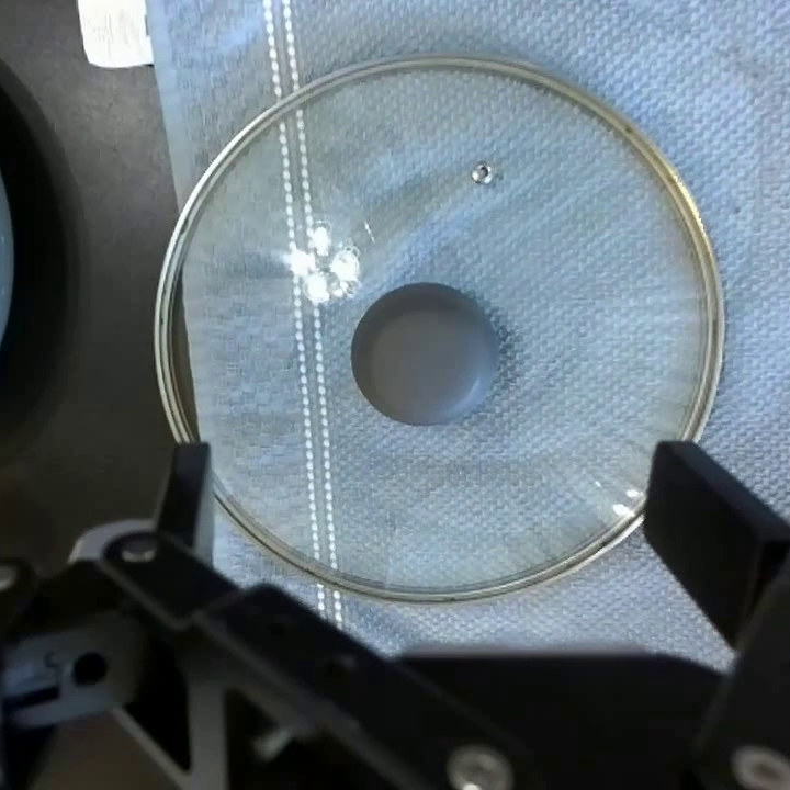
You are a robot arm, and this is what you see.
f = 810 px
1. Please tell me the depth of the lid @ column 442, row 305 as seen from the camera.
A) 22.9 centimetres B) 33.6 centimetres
B) 33.6 centimetres
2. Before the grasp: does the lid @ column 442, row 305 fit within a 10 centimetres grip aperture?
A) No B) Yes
A) No
